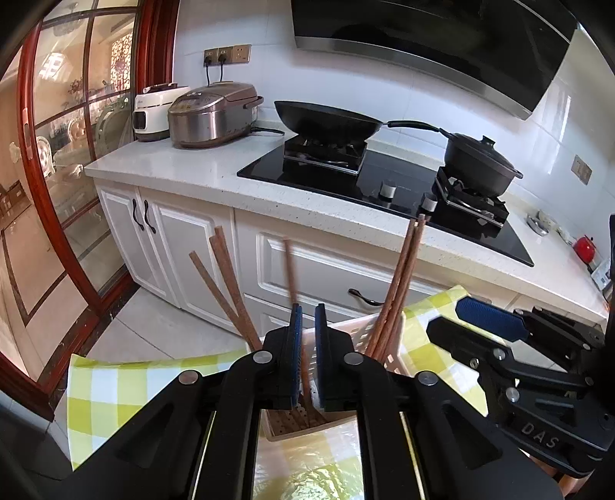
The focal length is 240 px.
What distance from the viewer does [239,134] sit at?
2.444 ft

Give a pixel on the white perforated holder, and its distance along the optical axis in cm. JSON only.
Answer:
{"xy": [363, 331], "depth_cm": 21.3}

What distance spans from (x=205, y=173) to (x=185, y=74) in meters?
0.856

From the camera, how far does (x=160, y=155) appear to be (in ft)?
2.071

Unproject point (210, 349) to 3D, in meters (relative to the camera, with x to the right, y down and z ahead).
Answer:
(-0.459, 0.438, 0.964)

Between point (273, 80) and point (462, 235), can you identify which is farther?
point (273, 80)

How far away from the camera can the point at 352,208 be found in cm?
46.1

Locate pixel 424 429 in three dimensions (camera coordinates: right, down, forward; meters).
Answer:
(0.033, 0.051, 0.049)

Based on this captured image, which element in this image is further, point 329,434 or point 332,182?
point 332,182

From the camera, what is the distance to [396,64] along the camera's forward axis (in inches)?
24.34

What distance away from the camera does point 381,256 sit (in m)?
0.479

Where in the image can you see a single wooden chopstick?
(291, 269)

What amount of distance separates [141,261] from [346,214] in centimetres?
93.1

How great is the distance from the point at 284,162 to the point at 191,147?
1.202ft

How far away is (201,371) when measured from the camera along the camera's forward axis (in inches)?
10.87

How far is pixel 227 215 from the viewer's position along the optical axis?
54.2cm

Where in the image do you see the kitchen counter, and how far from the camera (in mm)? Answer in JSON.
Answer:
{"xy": [215, 169], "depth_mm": 543}

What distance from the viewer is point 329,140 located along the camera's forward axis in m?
0.561

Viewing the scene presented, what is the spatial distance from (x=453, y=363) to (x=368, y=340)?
0.775 ft

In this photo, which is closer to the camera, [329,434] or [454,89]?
[329,434]
